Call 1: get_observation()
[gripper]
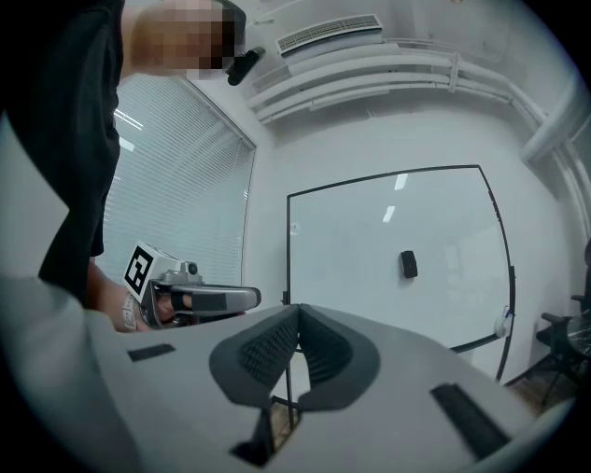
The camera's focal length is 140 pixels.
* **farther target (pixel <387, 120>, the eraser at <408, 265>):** Pixel <387, 120>.
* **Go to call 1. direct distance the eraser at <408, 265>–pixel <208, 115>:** 165.6 centimeters.
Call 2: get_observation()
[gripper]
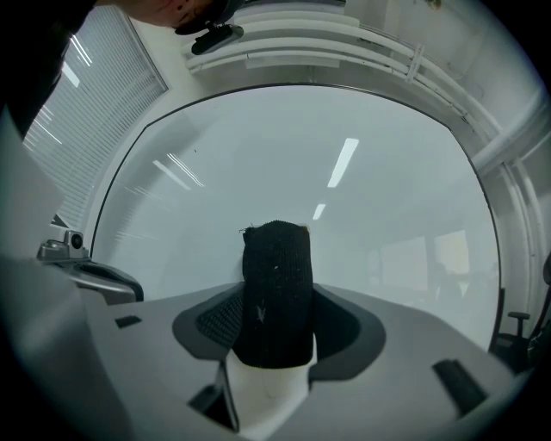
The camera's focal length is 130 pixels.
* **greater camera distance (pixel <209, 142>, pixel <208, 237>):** Pixel <209, 142>.
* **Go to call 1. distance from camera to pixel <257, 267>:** 109.3 centimeters.
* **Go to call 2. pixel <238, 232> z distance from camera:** 15.5 centimeters.
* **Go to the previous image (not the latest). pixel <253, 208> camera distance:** 116.1 centimeters.
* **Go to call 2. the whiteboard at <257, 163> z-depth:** 18.6 centimeters.
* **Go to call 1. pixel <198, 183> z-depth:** 76.9 centimeters.
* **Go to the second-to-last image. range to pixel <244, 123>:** 115.2 centimeters.
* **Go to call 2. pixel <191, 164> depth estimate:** 20.3 centimeters.
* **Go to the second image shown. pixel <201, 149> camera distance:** 21.3 centimeters.
